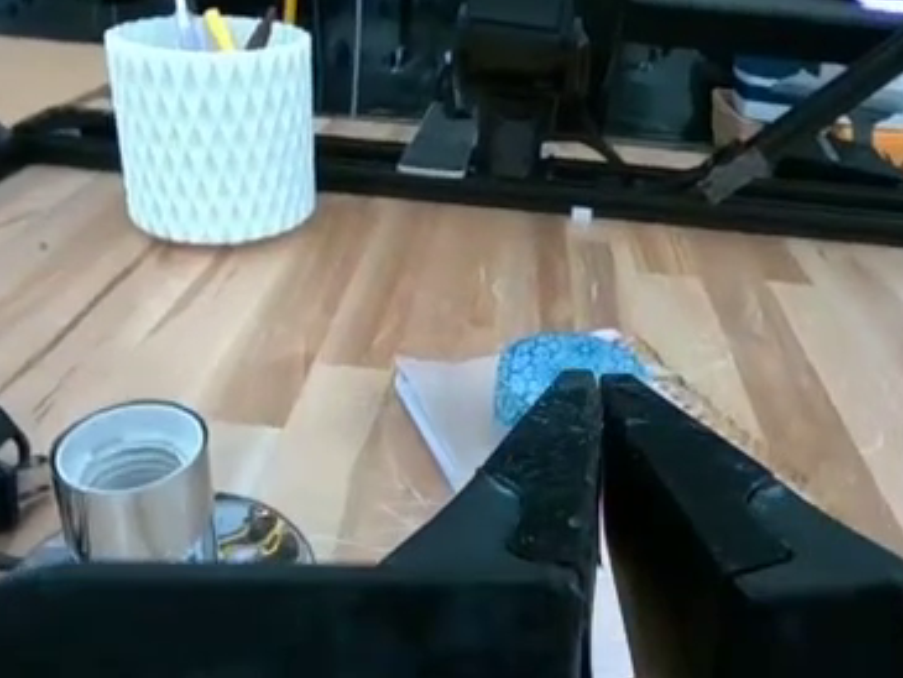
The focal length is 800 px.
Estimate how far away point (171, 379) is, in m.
0.375
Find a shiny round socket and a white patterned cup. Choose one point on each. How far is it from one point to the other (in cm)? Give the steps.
Shiny round socket: pixel (129, 456), depth ≈ 22.2 cm
White patterned cup: pixel (211, 107), depth ≈ 45.9 cm
Gap in the image plane ≈ 15.7 cm
Depth gap = 45.9 − 22.2 = 23.7 cm
Distance = √(gap in the image plane² + depth gap²) = √(15.7² + 23.7²) = 28.4 cm
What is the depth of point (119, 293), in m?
0.444
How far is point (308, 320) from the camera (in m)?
0.434
